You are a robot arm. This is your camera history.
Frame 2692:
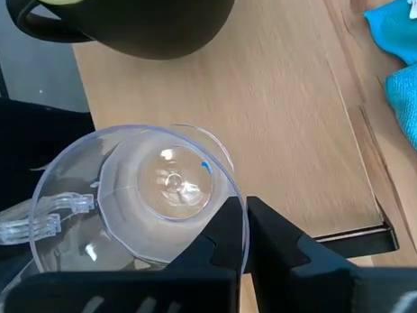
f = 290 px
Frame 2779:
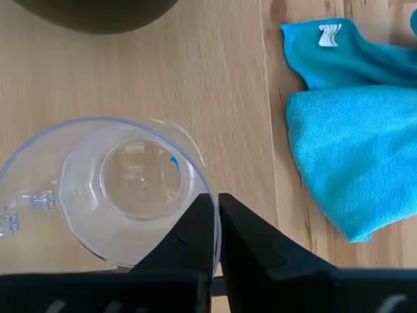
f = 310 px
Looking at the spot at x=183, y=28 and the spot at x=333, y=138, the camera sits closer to the spot at x=183, y=28.
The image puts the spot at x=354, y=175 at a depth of 33.6 centimeters.
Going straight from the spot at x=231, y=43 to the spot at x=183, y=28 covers 3.0 centimeters.
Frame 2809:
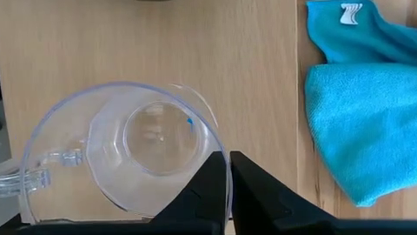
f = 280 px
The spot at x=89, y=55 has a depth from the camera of 18.1 centimeters.
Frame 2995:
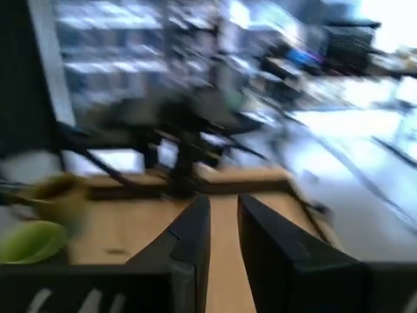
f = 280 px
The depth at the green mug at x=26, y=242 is 43.4 centimeters.
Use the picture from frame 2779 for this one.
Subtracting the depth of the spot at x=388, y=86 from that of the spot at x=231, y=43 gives -12.3 centimeters.
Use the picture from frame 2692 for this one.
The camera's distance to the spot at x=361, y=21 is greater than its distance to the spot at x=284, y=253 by 23.6 centimeters.
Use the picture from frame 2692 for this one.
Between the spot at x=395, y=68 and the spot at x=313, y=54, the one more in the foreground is the spot at x=313, y=54.
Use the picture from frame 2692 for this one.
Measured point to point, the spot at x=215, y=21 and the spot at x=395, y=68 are 21.8 centimeters apart.
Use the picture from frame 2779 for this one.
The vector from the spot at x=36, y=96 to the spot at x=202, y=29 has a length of 10.8 centimeters.
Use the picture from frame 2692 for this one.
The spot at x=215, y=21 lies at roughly 17.4 centimeters from the camera.
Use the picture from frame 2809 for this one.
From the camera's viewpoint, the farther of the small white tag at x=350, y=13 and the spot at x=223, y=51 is the small white tag at x=350, y=13.
